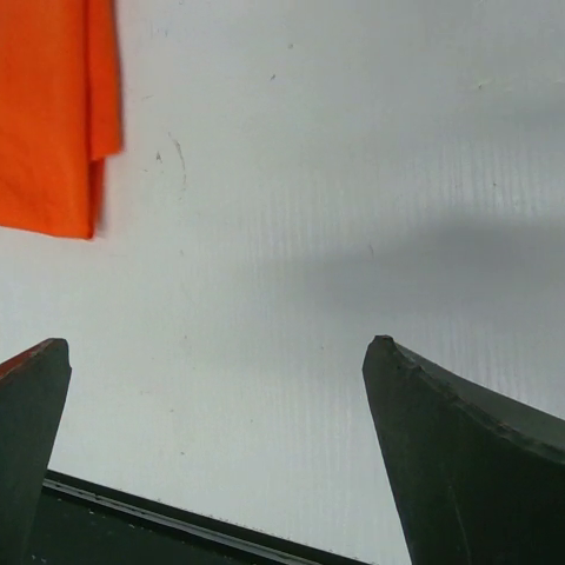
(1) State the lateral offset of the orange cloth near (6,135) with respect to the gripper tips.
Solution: Left 14.7 cm.
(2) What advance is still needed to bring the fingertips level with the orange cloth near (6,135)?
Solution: Approximately 22.9 cm.
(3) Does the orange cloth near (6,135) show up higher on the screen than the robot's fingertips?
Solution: Yes.
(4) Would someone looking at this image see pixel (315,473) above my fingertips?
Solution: No.
